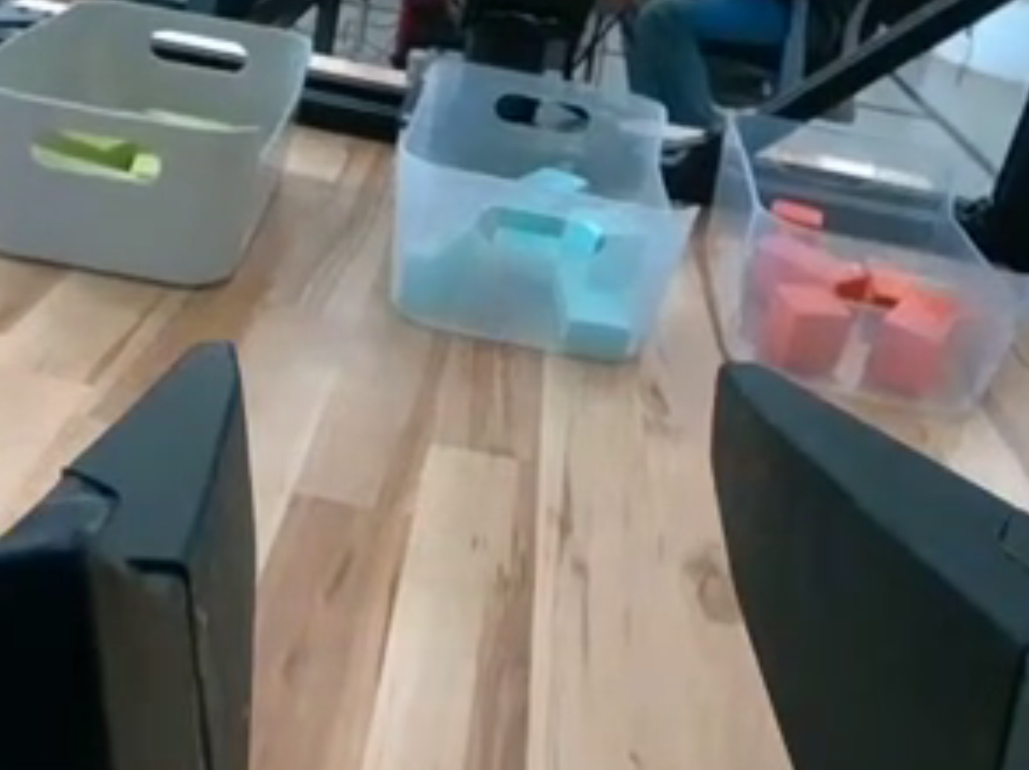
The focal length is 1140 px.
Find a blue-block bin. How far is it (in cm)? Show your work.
Position in the image: (544, 229)
Endpoints: (399, 184), (687, 242)
Span in the image = √((687 - 399)² + (242 - 184)²) = 294 px
True span ≈ 13.2 cm
Distance = focal length × true span / span in the image = 1140 × 13.2 / 294 = 51.2 cm
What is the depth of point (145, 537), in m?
0.065
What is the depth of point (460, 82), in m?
0.678
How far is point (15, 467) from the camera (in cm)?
38.3
